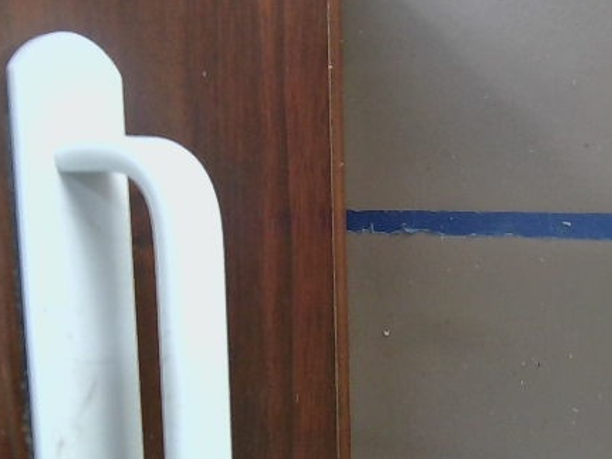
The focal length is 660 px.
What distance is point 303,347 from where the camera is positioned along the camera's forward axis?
252 millimetres

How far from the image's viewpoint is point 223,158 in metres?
0.20

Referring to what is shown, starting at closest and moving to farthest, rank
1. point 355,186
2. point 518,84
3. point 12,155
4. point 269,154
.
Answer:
1. point 12,155
2. point 269,154
3. point 518,84
4. point 355,186

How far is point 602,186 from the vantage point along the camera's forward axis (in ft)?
0.77

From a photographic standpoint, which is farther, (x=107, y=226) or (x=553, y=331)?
(x=553, y=331)

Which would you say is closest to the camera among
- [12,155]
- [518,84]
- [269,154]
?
[12,155]

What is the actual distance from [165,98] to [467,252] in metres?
0.14

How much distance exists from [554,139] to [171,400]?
17.9 cm

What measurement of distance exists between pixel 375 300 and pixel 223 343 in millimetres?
160

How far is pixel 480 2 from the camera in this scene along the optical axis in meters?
0.25

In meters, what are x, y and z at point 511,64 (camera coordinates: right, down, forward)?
(0.077, -0.061, 0.248)

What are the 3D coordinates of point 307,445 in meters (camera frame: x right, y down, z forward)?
(0.001, 0.084, 0.255)

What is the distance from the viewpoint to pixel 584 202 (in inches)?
9.40

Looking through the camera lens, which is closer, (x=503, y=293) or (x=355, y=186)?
(x=503, y=293)

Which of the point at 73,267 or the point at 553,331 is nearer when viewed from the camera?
the point at 73,267

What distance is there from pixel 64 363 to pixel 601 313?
18.8 centimetres

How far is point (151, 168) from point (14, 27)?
0.04 meters

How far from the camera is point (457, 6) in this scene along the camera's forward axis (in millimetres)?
256

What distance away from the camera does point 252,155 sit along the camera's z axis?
0.22 m

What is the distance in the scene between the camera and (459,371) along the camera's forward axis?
0.27 meters

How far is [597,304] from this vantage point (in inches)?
9.40

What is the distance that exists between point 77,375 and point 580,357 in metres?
0.18

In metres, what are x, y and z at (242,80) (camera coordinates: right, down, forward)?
(-0.020, -0.047, 0.211)
